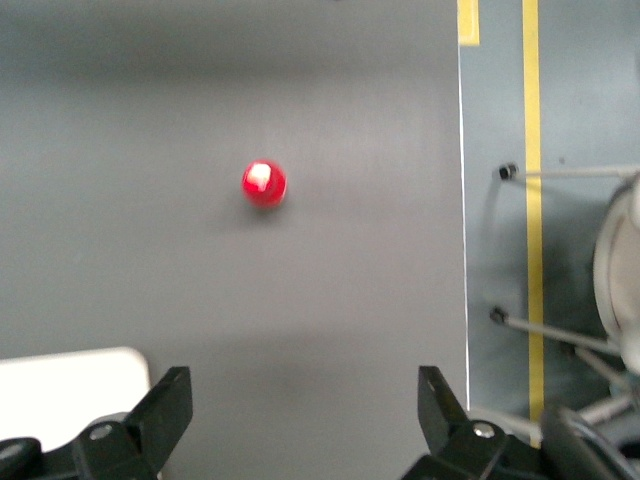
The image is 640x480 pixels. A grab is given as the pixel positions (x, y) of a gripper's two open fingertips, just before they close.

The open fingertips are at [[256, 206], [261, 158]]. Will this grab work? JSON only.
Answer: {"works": true}

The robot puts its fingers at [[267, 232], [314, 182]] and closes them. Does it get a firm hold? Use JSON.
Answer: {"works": false, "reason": "misses"}

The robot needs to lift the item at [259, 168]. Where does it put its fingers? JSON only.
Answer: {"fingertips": [[239, 199], [290, 169]]}

